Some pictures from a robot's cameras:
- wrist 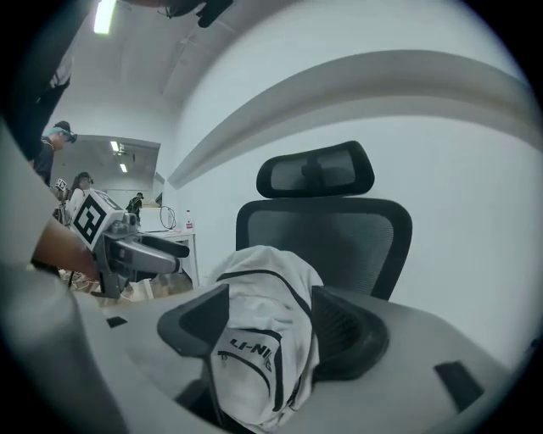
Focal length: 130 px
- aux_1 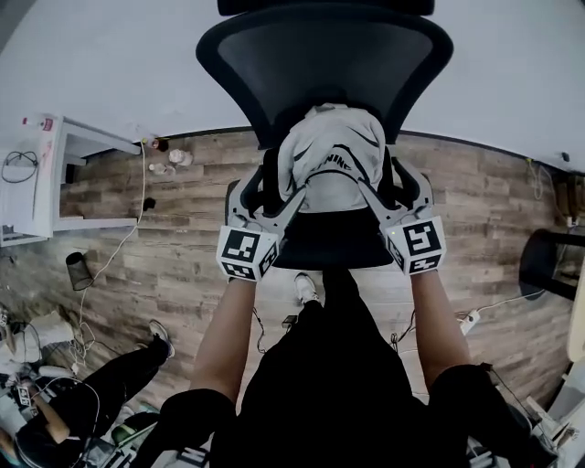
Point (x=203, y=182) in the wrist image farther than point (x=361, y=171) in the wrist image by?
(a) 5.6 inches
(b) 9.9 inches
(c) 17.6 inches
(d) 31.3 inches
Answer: d
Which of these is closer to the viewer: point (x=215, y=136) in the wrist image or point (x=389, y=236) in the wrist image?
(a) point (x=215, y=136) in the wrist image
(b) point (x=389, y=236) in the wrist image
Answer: b
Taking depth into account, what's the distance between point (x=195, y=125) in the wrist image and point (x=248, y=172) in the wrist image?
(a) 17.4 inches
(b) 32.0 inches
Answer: b
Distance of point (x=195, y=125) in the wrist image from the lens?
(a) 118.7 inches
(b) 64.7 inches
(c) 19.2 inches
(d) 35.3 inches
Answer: d
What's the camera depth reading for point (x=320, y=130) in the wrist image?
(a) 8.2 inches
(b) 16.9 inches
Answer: b
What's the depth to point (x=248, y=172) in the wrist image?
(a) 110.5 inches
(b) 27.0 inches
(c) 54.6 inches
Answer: b
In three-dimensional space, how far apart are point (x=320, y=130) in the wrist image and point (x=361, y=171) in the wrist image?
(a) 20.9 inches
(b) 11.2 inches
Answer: b
